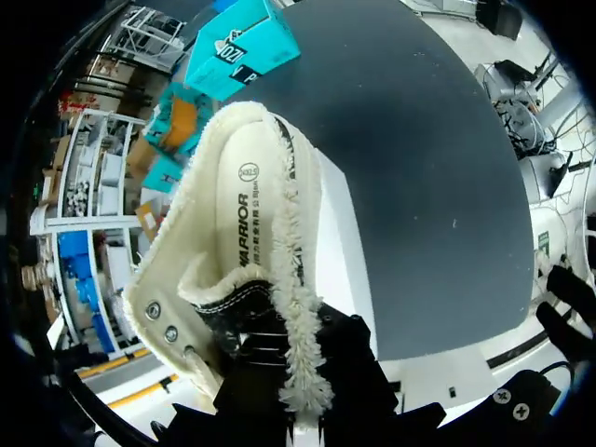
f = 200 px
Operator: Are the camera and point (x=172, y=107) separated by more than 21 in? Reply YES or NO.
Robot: YES.
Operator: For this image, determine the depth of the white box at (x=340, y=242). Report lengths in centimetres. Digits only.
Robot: 21.6
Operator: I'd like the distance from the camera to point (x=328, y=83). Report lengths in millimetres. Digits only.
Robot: 350
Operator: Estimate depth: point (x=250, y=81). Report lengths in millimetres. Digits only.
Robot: 432
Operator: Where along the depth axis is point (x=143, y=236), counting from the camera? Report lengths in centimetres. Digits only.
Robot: 148.1
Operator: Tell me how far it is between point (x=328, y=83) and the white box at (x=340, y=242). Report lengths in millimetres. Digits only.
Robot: 367
